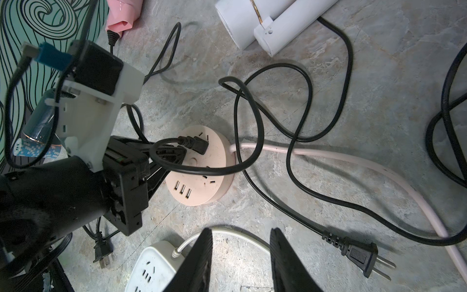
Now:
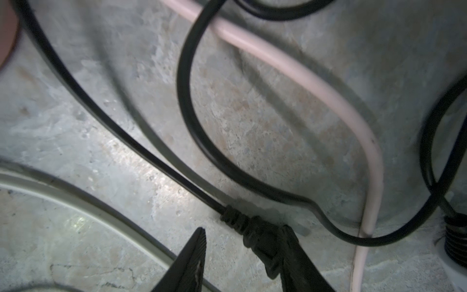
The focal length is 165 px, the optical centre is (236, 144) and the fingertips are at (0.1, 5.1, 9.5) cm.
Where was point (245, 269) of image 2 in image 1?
[357, 286]
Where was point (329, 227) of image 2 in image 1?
[403, 234]
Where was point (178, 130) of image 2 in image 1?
[288, 193]
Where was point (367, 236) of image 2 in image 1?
[444, 238]
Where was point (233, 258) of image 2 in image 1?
[344, 275]
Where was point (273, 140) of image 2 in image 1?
[335, 186]
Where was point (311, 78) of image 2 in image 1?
[339, 154]
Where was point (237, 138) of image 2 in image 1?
[316, 190]
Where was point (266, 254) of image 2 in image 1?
[358, 261]
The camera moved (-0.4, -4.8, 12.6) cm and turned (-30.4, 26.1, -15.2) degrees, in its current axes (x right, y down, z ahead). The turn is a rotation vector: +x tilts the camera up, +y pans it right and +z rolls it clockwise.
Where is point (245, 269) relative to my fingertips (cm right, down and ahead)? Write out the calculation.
Match in image 1: (357, 286)
Lens distortion: small
Corrected for the turn = (357, 286) rotated by (30.4, -26.1, 15.2) degrees = (234, 174)
Shift in y = 174 - 269 = -95 px
Pixels from centre = 174 - 144 = 30 px
Depth = (focal length * move down - pixels from centre * move ahead) / shift = (165 * (-4.8) - 30 * 12.6) / (-95) = (-792 - 378) / (-95) = -1170 / (-95) = 12.3 cm
Right of the camera: about 0.6 cm
Down from the camera: about 8.7 cm
From the fingertips = (right, down, depth) - fingertips = (0.6, 8.7, 12.3) - (0.1, 5.1, 9.5) = (0.5, 3.6, 2.8) cm
Would the fingertips close on that exact spot? no
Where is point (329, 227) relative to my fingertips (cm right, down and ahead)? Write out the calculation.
Match in image 1: (403, 234)
Lens distortion: small
Corrected for the turn = (403, 234) rotated by (30.4, -26.1, 15.2) degrees = (273, 149)
Shift in y = 149 - 227 = -78 px
Pixels from centre = 149 - 144 = 5 px
Depth = (focal length * move down - pixels from centre * move ahead) / shift = (165 * (-4.8) - 5 * 12.6) / (-78) = (-792 - 63) / (-78) = -855 / (-78) = 11.0 cm
Right of the camera: about 6.2 cm
Down from the camera: about 5.2 cm
From the fingertips = (right, down, depth) - fingertips = (6.2, 5.2, 11.0) - (0.1, 5.1, 9.5) = (6.1, 0.1, 1.5) cm
Would the fingertips close on that exact spot? no
